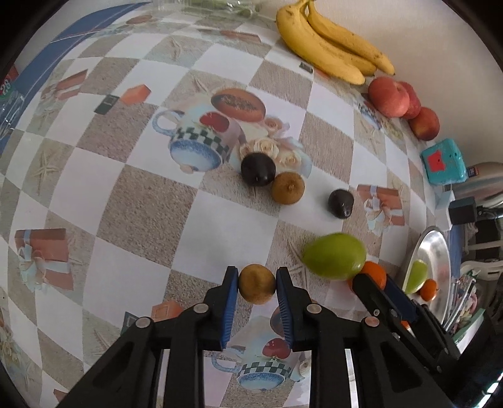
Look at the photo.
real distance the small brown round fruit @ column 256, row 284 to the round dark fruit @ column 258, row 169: 7.7 cm
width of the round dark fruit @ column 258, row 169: 2.6 cm
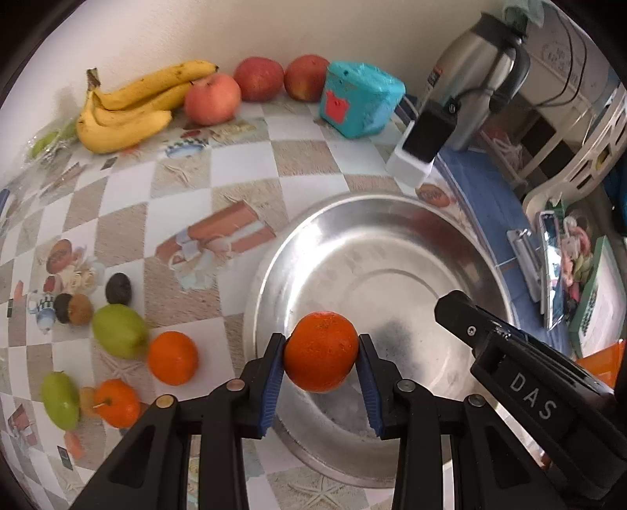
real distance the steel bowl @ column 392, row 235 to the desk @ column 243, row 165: 16.1 cm
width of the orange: 3.2 cm
